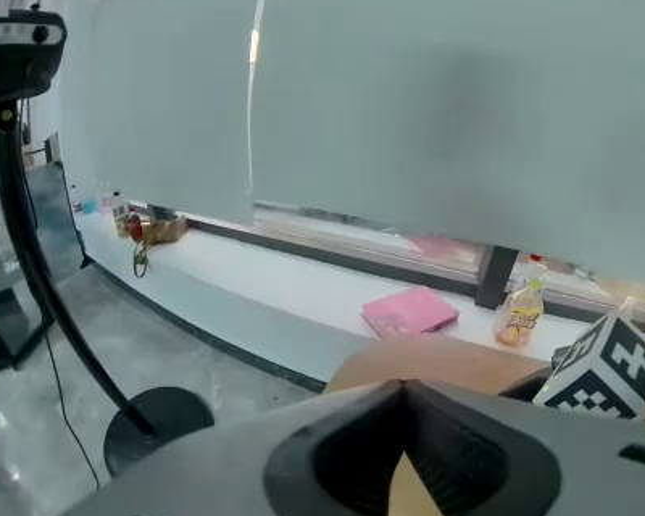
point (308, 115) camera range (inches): 25.8
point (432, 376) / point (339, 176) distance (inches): 22.3
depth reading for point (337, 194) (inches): 27.8
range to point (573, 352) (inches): 4.6
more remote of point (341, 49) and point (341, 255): point (341, 255)
